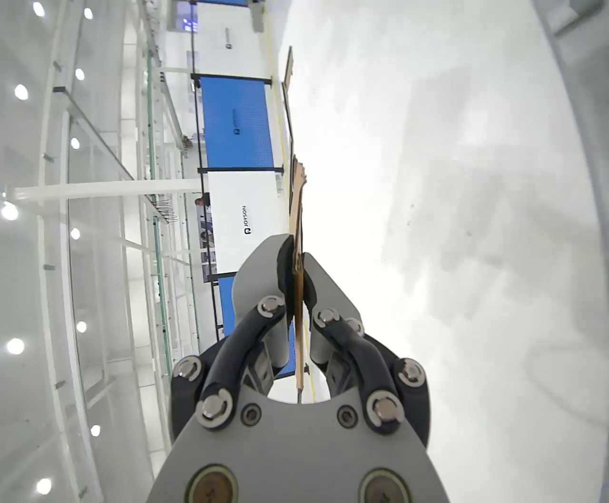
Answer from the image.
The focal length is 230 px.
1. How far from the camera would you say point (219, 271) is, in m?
2.907 m.
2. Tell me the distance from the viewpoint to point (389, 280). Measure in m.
0.315 m.
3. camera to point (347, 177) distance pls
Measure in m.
0.398 m.
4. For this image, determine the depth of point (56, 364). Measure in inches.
120.0 in.
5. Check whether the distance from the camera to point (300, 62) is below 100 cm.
Yes.
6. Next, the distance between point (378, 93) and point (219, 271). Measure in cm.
286.2 cm.
